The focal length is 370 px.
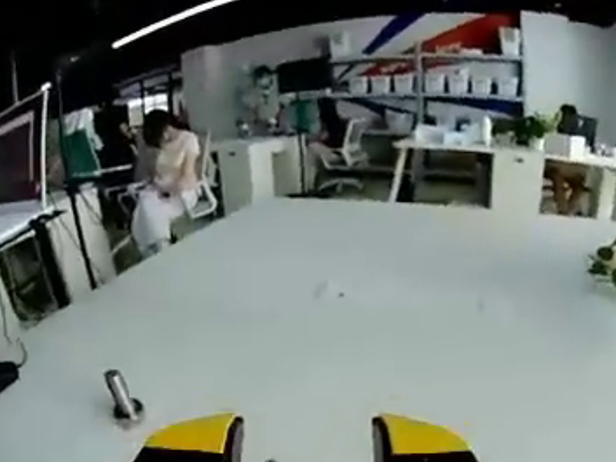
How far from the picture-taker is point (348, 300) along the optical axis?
1.846 ft

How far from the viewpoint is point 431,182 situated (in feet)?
15.143

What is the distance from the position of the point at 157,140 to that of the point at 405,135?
13.545ft

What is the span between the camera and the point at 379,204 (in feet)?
3.579

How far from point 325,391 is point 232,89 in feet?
21.639

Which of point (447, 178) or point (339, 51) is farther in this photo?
point (339, 51)

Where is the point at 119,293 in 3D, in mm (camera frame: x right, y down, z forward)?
(-362, 117, 636)

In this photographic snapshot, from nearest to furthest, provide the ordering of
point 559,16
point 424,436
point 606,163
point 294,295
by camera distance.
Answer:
1. point 424,436
2. point 294,295
3. point 606,163
4. point 559,16

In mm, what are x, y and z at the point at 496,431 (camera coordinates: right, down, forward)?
(185, 192, 286)

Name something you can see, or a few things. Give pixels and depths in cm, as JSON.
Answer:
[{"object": "white table", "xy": [496, 309], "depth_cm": 49.7}, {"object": "taller metal post", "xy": [124, 398], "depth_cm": 31.6}]

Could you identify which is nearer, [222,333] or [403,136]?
[222,333]

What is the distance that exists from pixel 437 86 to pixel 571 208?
2.817 m

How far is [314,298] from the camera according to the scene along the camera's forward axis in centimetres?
57.9

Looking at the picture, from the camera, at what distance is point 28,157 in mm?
593

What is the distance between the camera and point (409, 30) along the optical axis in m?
5.045

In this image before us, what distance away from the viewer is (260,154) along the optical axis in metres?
3.805

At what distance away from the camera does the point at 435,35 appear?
489.3 cm

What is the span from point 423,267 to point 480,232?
10.32 inches
